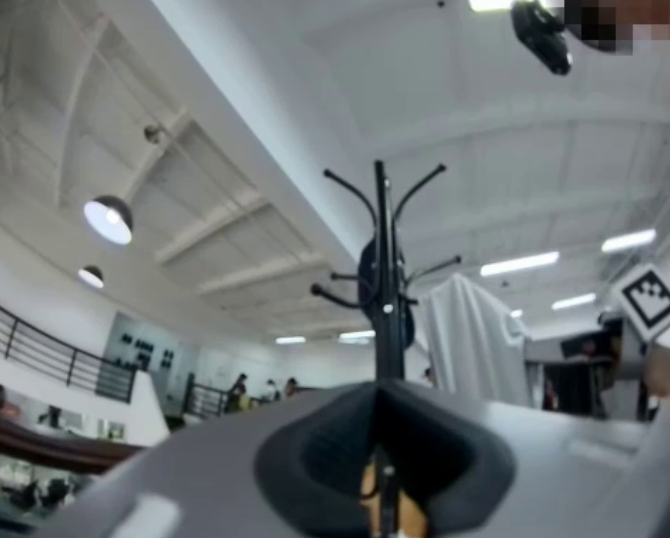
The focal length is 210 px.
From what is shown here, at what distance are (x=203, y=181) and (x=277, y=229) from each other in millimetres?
1360

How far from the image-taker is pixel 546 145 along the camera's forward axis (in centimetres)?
168.0

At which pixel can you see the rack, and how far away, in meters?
(379, 282), 0.381 meters

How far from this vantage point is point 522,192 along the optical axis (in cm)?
233.5

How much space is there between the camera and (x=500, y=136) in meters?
1.83

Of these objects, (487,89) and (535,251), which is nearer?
(487,89)

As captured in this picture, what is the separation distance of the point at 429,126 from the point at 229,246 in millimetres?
3902

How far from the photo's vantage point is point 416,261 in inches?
156.57

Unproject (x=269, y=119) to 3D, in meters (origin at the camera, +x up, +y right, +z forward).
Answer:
(0.759, -0.358, 0.986)

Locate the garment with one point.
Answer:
(475, 339)

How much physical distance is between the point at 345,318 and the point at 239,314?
10.532 feet

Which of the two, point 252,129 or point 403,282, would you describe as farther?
point 252,129

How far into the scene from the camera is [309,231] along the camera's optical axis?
4.507 ft

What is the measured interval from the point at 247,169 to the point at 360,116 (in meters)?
1.70

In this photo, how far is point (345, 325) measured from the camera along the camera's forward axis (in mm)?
6231

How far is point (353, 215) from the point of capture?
6.086ft

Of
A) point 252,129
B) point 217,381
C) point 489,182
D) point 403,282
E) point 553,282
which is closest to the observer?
point 403,282

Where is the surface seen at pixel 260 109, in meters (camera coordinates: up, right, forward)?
(0.781, -0.392, 0.931)

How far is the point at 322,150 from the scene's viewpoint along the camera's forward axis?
1543 mm
